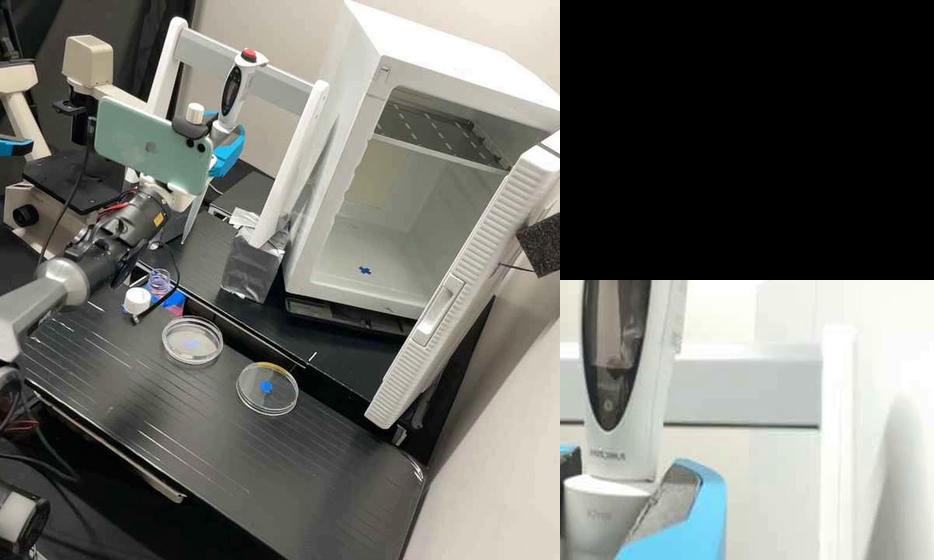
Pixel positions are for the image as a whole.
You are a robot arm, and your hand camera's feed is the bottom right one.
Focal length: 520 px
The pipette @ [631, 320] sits 117 mm from the camera.
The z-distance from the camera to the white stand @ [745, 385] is 305 mm.
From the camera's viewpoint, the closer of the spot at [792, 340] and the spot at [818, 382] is the spot at [818, 382].
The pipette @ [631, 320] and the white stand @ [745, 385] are 189 mm apart.
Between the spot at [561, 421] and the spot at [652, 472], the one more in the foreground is the spot at [652, 472].
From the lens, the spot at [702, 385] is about 309 mm away.
